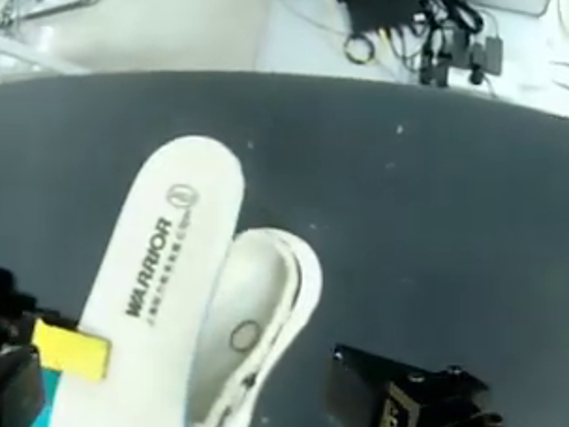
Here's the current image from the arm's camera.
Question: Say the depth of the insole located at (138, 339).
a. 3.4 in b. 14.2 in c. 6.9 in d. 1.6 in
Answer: c

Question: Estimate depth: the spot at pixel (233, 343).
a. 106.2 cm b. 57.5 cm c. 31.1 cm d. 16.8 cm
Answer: c

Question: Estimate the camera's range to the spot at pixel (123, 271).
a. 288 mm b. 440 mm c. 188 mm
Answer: c

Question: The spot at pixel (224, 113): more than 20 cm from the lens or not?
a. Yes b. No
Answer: a

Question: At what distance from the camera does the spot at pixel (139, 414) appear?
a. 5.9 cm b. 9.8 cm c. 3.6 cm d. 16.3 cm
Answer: d

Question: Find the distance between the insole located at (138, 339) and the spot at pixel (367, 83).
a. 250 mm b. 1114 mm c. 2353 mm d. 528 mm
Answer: a

